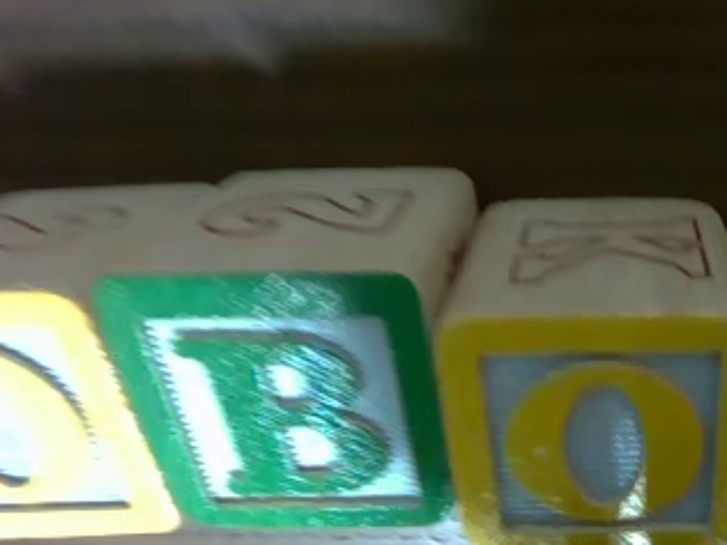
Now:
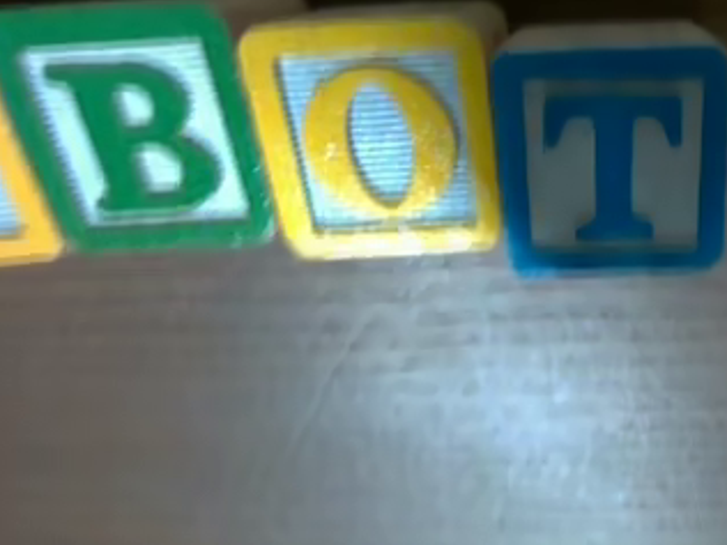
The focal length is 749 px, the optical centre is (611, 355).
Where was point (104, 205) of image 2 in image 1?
[235, 482]
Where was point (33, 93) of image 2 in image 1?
[156, 364]
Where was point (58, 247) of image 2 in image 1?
[173, 520]
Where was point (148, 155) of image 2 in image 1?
[298, 435]
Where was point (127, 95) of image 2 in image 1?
[279, 371]
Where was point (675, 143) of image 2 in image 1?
out of view
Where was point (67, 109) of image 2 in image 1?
[199, 383]
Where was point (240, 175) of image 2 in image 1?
[415, 462]
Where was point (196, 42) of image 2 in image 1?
[379, 322]
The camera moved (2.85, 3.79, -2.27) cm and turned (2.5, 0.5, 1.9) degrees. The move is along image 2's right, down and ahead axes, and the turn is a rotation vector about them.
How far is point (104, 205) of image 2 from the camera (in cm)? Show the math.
Same point in image 1: (235, 482)
Lens distortion: small
Corrected for the turn = (235, 482) rotated by (-2.5, -0.5, -1.9) degrees = (228, 529)
Disparity in y = 529 − 205 = 324 px
Pixels from centre = 529 − 355 = 174 px
Depth = (focal length × move down − pixels from centre × move ahead) ÷ disparity = (749 × 3.79 − 174 × (-2.27)) ÷ 324 = (2838.71 − (-394.98)) ÷ 324 = 3233.69 ÷ 324 = 10.0 cm
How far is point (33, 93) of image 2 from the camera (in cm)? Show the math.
Same point in image 1: (156, 364)
Lens distortion: too large to triangulate
Estimated depth ≈ 9.2 cm
